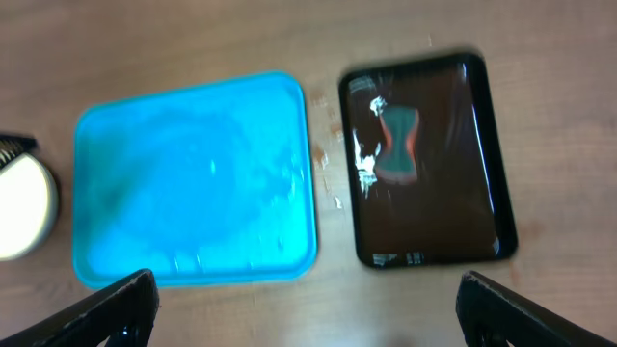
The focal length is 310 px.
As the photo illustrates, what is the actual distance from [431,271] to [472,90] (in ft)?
0.81

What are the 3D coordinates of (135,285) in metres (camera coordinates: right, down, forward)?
(-0.046, 0.031, 0.083)

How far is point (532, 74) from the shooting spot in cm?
40.9

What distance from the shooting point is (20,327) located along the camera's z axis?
534mm

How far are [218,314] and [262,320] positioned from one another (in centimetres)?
6.9

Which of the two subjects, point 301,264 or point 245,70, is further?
point 245,70

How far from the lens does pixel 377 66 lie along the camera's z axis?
0.46 m

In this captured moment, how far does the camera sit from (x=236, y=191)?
475 millimetres

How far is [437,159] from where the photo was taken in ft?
1.37

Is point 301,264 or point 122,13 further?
point 122,13

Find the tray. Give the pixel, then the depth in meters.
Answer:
[193,178], 0.495 meters

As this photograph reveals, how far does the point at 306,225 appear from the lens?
445 millimetres

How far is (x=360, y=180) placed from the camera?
43.7 cm

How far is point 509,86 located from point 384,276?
0.994ft

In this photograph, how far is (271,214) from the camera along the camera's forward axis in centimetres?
45.9

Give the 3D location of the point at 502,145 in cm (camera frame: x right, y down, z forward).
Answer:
(25.7, -3.5, 40.5)

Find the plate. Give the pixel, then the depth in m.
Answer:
(23, 208), 0.561 m

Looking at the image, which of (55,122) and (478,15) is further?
(55,122)

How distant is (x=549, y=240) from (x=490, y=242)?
67 millimetres
